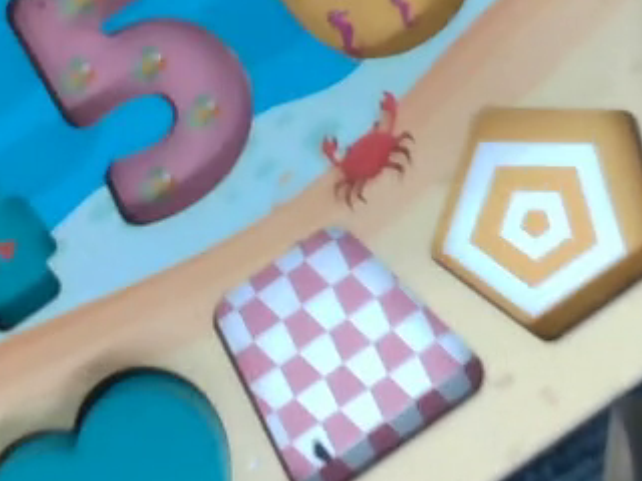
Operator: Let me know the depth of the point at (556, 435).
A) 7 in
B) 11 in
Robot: A) 7 in
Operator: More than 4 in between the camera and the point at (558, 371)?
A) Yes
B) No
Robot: A) Yes
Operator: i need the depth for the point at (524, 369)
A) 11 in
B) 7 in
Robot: B) 7 in
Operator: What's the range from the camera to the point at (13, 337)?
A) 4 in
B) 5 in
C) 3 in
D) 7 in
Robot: D) 7 in
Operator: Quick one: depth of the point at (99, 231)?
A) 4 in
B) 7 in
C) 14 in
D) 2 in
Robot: B) 7 in
